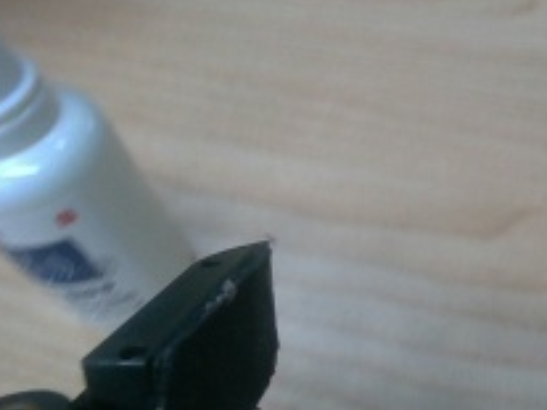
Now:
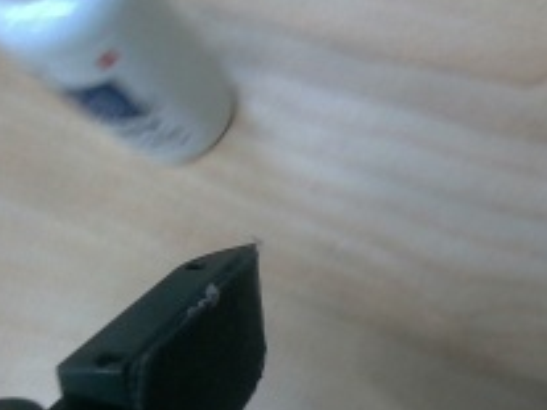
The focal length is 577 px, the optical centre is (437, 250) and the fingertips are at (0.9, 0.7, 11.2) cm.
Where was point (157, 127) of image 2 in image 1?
[110, 289]
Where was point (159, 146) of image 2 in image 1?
[112, 310]
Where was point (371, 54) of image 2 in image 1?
[333, 217]
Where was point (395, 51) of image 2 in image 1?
[356, 214]
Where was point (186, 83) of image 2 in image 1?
[144, 246]
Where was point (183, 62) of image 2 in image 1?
[144, 225]
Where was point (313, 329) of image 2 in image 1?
out of view
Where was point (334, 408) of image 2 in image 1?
out of view
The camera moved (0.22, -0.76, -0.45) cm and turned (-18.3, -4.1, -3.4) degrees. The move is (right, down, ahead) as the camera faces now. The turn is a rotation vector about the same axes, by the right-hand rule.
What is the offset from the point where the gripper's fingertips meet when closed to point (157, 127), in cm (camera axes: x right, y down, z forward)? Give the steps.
Same point in image 1: (110, 289)
Lens distortion: small
Without the rotation = (110, 289) rotated by (18.3, 4.1, 3.4) degrees = (156, 85)
Shift in y = 85 - 127 = -42 px
Pixels from centre = 85 - 250 = -165 px
Depth = (focal length · move down - pixels from centre · move ahead) / shift = (577 · (-0.76) - (-165) · (-0.45)) / (-42) = (-438.52 - 74.25) / (-42) = -512.77 / (-42) = 12.2 cm
Right of the camera = (x - centre x) · depth / focal length = (157 - 437) · 12.2 / 577 = -5.9 cm
Down from the camera = (y - centre y) · depth / focal length = (127 - 250) · 12.2 / 577 = -2.6 cm
Offset = (right, down, depth) - fingertips = (-5.9, -2.6, 12.2) - (0.9, 0.7, 11.2) = (-6.8, -3.3, 1.0) cm
If I closed now, would that point be between the fingertips? no
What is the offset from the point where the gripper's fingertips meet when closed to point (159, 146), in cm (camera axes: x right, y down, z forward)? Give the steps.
Same point in image 1: (112, 310)
Lens distortion: small
Without the rotation = (112, 310) rotated by (18.3, 4.1, 3.4) degrees = (160, 107)
Shift in y = 107 - 146 = -39 px
Pixels from centre = 107 - 250 = -143 px
Depth = (focal length · move down - pixels from centre · move ahead) / shift = (577 · (-0.76) - (-143) · (-0.45)) / (-39) = (-438.52 - 64.35) / (-39) = -502.87 / (-39) = 12.9 cm
Right of the camera = (x - centre x) · depth / focal length = (159 - 437) · 12.9 / 577 = -6.2 cm
Down from the camera = (y - centre y) · depth / focal length = (146 - 250) · 12.9 / 577 = -2.3 cm
Offset = (right, down, depth) - fingertips = (-6.2, -2.3, 12.9) - (0.9, 0.7, 11.2) = (-7.1, -3.0, 1.7) cm
If I closed now, would that point be between the fingertips? no
